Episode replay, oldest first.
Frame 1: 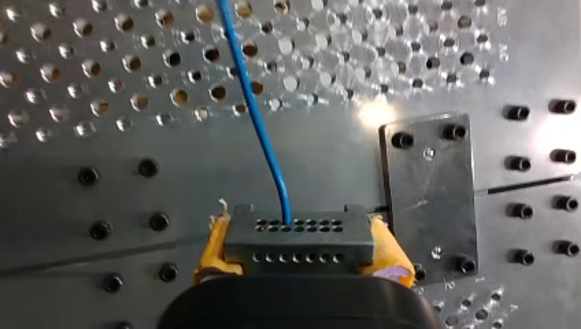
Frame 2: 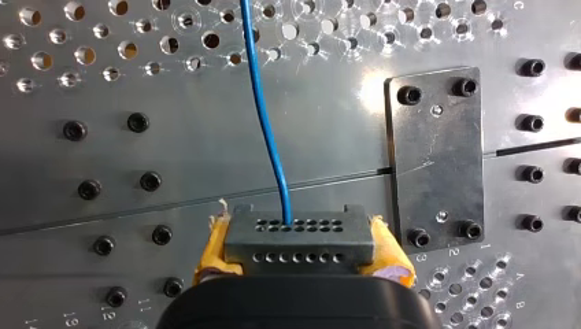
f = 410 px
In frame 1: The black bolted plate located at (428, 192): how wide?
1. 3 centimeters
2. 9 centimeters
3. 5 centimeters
3.
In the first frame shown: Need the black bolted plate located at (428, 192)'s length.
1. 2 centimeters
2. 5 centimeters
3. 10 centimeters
3.
